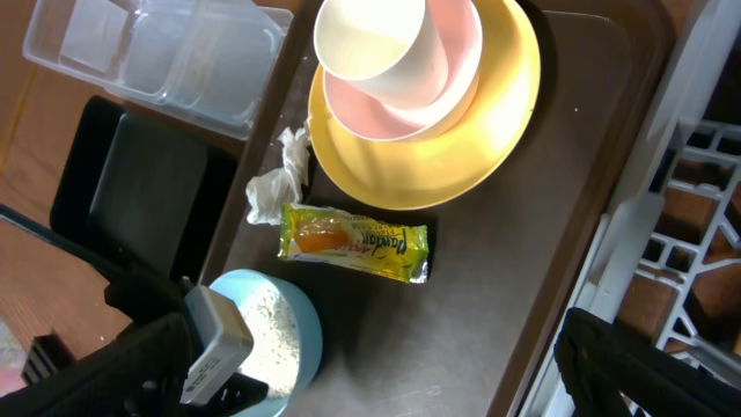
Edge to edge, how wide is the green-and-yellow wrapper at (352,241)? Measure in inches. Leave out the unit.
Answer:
1.7
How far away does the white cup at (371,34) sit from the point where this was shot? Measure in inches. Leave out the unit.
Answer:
9.2
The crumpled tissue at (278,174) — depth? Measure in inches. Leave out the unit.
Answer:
13.0
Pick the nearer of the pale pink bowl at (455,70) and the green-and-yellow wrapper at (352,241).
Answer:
pale pink bowl
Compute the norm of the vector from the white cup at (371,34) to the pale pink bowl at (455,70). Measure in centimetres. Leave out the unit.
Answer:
6.1
